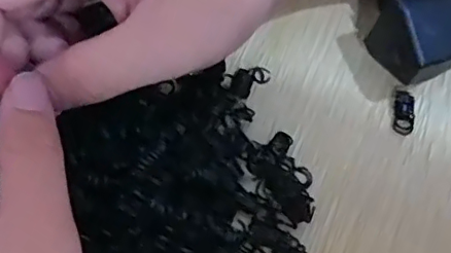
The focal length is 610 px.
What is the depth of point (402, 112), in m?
0.261
